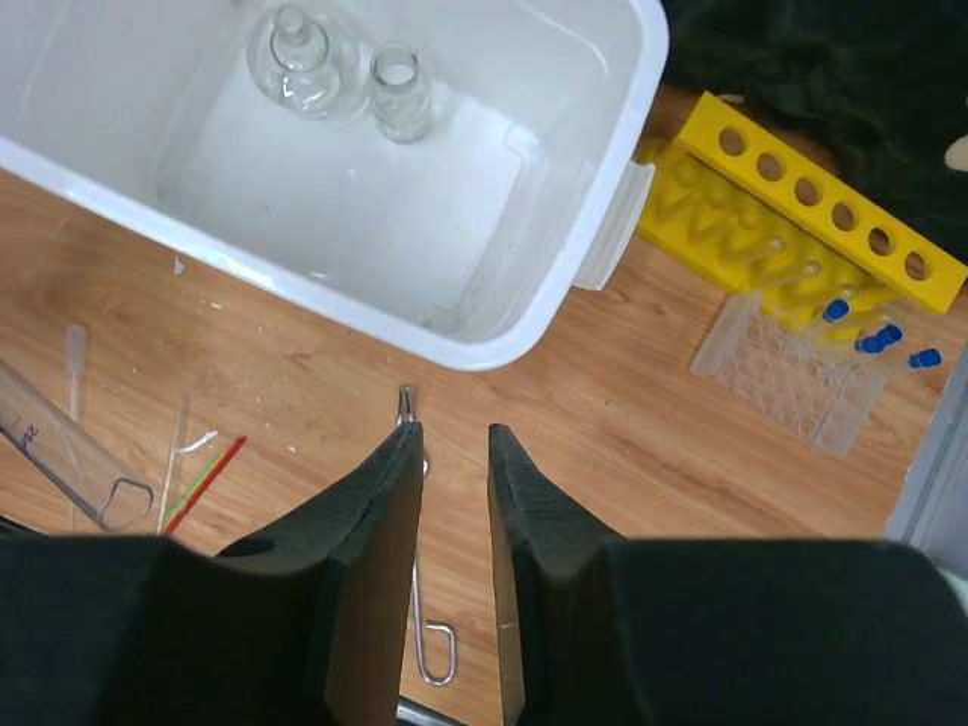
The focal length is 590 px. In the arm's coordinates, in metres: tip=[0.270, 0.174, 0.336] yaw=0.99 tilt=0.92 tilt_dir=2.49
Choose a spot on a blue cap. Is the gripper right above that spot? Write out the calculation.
Blue cap: pixel (838, 309)
Going straight down, the gripper lands at: (432, 405)
Gap right in the image ≈ 0.289 m
Gap up in the image ≈ 0.071 m
Image right, in the arm's axes = (cos(yaw), sin(yaw)) = (cos(0.99), sin(0.99)) = (0.549, 0.836)
Image up, in the arm's axes = (-sin(yaw), cos(yaw)) = (-0.836, 0.549)
Move = gap right * image right + gap up * image up = 0.289 * (0.549, 0.836) + 0.071 * (-0.836, 0.549) = (0.099, 0.281) m
Goal = tip + move = (0.270, 0.174) + (0.099, 0.281) = (0.369, 0.455) m
Length of the move = sqrt(0.099^2 + 0.281^2) = 0.298 m
Lined up (within 0.02 m)? 0.298 >= 0.02, so no
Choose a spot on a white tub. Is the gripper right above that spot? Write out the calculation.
White tub: pixel (445, 245)
Going straight down, the gripper lands at: (432, 405)
Gap right in the image ≈ 0.008 m
Gap up in the image ≈ 0.128 m
Image right, in the arm's axes = (cos(yaw), sin(yaw)) = (cos(0.99), sin(0.99)) = (0.549, 0.836)
Image up, in the arm's axes = (-sin(yaw), cos(yaw)) = (-0.836, 0.549)
Move = gap right * image right + gap up * image up = 0.008 * (0.549, 0.836) + 0.128 * (-0.836, 0.549) = (-0.103, 0.077) m
Goal = tip + move = (0.270, 0.174) + (-0.103, 0.077) = (0.167, 0.251) m
Length of the move = sqrt((-0.103)^2 + 0.077^2) = 0.129 m
Lined up (within 0.02 m)? 0.129 >= 0.02, so no
